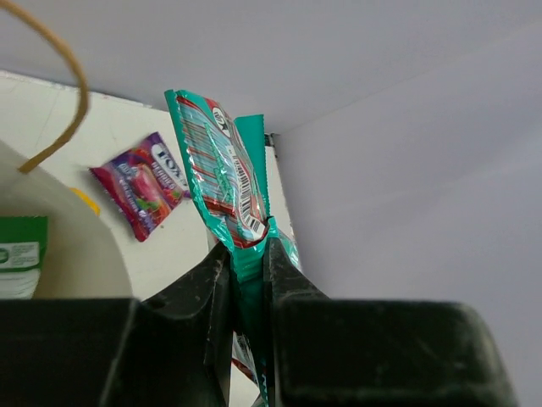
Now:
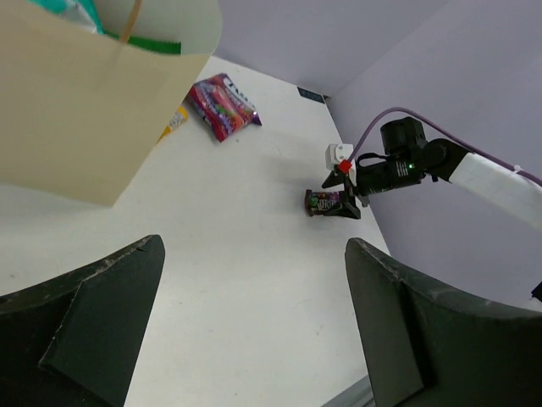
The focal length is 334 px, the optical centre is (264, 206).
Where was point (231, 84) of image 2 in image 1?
[162, 152]
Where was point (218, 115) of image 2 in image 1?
[139, 212]
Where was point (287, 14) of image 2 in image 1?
[238, 77]
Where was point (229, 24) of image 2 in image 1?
[165, 80]
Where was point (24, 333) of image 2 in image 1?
on the gripper
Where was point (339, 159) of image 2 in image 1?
hidden
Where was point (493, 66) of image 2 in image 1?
[440, 164]
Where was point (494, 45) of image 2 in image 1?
[446, 143]
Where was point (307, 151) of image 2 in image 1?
hidden
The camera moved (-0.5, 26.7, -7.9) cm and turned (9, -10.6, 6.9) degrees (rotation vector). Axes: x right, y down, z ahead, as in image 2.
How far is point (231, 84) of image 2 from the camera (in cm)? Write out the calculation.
Match in image 1: (162, 152)
Lens distortion: small
With the camera's turn undone = (162, 152) rotated by (-9, 10.6, -6.9) degrees = (225, 214)
Parallax in y = 214 − 84 = 130 px
Pixels from centre = 214 − 206 = 8 px
Depth = (focal length × move down − pixels from centre × move ahead) ÷ parallax = (334 × 26.7 − 8 × (-7.9)) ÷ 130 = (8917.8 − (-63.2)) ÷ 130 = 8981 ÷ 130 = 69.1 cm
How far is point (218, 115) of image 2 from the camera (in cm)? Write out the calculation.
Match in image 1: (139, 212)
Lens distortion: small
With the camera's turn undone = (139, 212) rotated by (-9, 10.6, -6.9) degrees = (209, 274)
Parallax in y = 274 − 115 = 159 px
Pixels from centre = 274 − 206 = 68 px
Depth = (focal length × move down − pixels from centre × move ahead) ÷ parallax = (334 × 26.7 − 68 × (-7.9)) ÷ 159 = (8917.8 − (-537.2)) ÷ 159 = 9455 ÷ 159 = 59.5 cm
